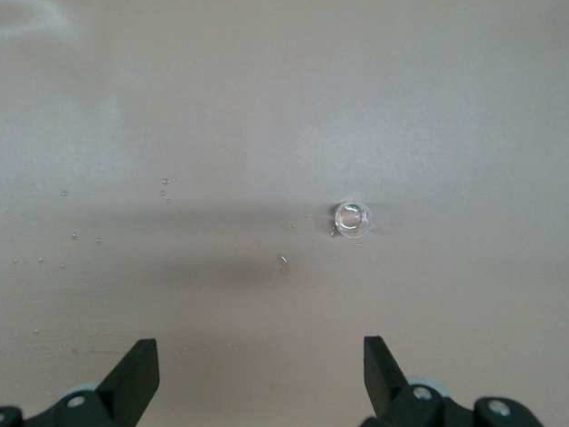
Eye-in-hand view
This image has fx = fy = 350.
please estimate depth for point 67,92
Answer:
54.8cm
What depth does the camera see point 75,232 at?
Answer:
57.1cm
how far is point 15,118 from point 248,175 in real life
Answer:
38.8cm
